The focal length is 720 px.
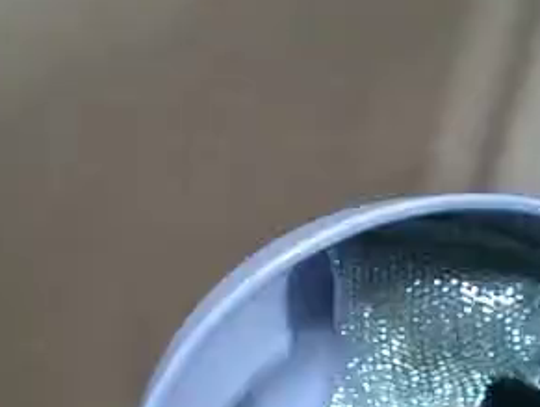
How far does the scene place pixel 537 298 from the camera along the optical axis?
16.2 cm

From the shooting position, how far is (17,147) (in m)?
0.170

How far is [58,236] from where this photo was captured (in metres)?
0.176

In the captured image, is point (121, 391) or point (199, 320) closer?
point (199, 320)

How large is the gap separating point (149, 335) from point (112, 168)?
4.5 centimetres

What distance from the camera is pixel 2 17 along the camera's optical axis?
16.4cm

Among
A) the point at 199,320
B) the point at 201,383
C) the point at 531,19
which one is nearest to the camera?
the point at 199,320

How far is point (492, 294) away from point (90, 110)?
10.1 cm

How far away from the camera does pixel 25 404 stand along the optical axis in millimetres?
181

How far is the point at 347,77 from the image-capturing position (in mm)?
186

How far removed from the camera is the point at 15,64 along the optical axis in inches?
6.56

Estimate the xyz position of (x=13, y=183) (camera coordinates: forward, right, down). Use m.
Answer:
(0.171, -0.063, -0.005)

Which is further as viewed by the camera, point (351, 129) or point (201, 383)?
point (351, 129)

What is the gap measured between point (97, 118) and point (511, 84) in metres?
0.106

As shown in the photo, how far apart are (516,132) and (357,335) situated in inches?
2.87

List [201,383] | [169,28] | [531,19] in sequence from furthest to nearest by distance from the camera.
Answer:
1. [531,19]
2. [169,28]
3. [201,383]

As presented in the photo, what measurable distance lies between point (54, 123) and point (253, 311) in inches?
2.61

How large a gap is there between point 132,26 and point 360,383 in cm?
9.9

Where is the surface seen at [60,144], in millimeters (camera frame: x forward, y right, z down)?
(172, -51, -15)

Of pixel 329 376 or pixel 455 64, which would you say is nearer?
pixel 329 376

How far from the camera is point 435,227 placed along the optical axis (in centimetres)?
15.8

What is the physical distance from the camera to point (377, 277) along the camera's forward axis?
16.2cm

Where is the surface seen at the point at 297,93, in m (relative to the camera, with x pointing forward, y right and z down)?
(0.184, 0.006, -0.027)
